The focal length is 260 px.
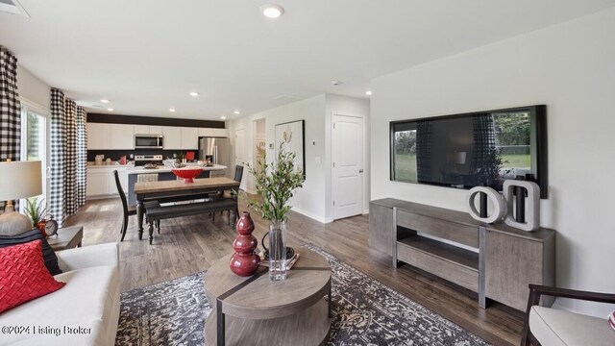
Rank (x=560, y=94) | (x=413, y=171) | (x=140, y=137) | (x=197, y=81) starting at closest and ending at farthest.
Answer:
1. (x=560, y=94)
2. (x=413, y=171)
3. (x=197, y=81)
4. (x=140, y=137)

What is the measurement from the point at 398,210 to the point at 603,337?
1784 millimetres

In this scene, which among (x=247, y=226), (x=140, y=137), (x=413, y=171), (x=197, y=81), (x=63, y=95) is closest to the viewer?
(x=247, y=226)

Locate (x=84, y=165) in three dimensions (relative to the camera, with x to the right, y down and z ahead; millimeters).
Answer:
(-5219, -168, 6094)

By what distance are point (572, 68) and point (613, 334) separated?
191cm

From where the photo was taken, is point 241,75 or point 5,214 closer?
point 5,214

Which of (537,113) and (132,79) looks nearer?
(537,113)

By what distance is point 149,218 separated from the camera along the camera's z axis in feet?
12.1

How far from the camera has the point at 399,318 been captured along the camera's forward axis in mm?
2070

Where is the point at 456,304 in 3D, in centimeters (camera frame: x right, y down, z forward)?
(131, 115, 229)

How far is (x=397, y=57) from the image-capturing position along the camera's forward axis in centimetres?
291

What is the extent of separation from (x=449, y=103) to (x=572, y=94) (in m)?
0.98

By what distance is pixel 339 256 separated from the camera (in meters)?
3.30

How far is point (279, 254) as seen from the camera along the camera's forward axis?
1807 mm

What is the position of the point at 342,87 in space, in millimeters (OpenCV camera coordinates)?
(574, -1392, 4270)

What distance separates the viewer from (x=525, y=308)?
78.6 inches

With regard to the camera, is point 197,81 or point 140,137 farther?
point 140,137

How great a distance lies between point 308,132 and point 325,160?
29.6 inches

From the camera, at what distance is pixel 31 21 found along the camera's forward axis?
2.12 m

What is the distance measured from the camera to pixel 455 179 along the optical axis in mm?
2805

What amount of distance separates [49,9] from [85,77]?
7.02ft

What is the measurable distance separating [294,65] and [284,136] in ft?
8.65

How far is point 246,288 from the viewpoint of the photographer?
163 centimetres
